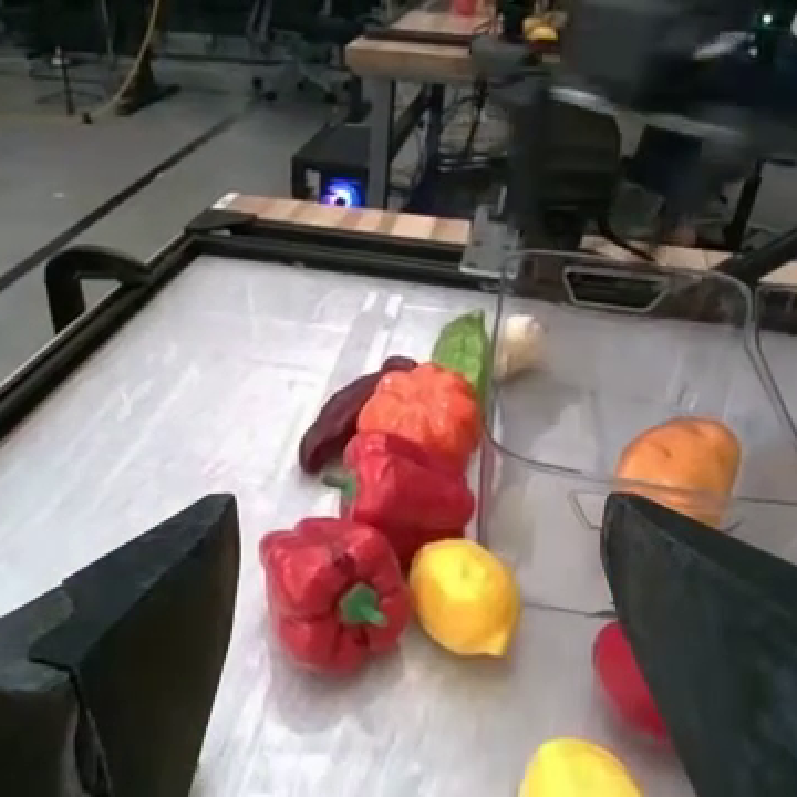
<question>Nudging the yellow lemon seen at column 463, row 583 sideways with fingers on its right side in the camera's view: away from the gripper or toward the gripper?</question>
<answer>toward the gripper</answer>
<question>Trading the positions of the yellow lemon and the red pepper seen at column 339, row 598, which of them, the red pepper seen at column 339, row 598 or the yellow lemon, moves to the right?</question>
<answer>the red pepper</answer>
